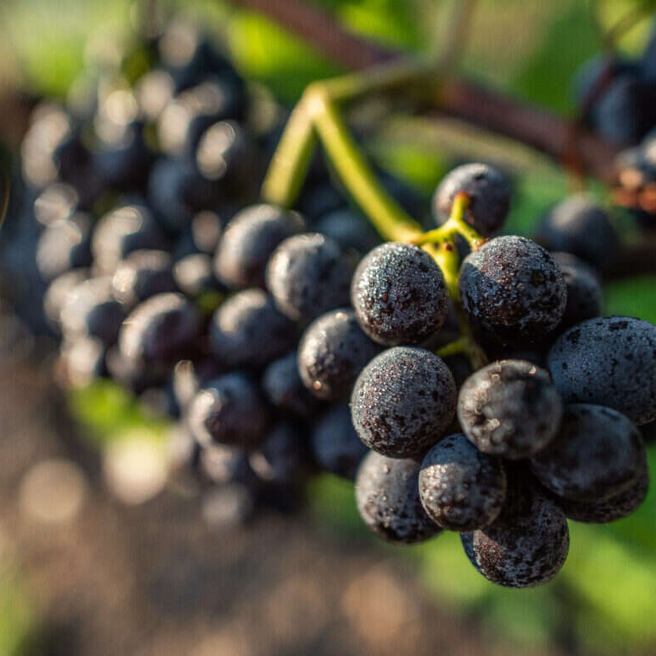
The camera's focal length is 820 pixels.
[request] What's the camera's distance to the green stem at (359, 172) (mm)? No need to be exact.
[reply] Around 138 mm.
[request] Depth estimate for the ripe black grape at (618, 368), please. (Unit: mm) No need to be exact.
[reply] Depth: 105 mm.
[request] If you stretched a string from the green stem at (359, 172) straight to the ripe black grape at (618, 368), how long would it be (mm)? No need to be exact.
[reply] Close to 54 mm.
